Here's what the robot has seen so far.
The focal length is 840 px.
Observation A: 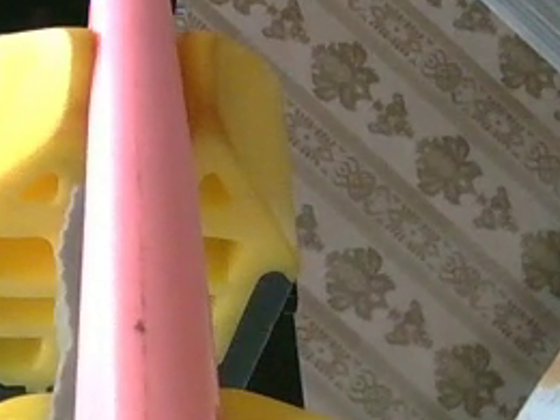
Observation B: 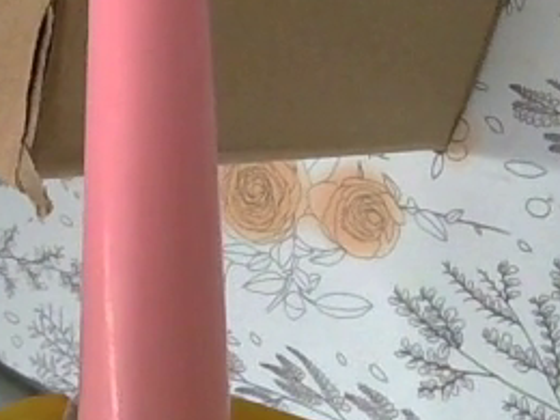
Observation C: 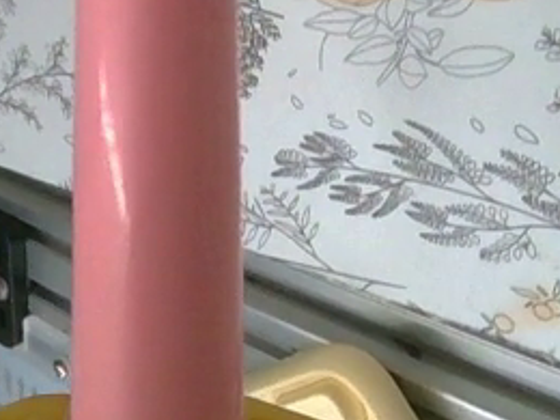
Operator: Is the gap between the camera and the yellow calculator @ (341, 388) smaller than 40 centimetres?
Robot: Yes.
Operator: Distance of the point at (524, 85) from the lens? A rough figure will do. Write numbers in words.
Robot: Twenty-three centimetres.
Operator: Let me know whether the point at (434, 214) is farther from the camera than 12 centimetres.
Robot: Yes.
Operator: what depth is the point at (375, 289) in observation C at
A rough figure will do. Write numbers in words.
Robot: Twenty-nine centimetres.
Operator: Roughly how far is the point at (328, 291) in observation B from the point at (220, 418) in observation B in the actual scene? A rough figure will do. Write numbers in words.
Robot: Twenty-two centimetres.
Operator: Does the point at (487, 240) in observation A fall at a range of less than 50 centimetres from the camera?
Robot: No.
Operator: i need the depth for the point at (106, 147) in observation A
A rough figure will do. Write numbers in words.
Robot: Nine centimetres.
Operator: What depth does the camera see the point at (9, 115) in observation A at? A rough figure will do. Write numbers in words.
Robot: Eleven centimetres.
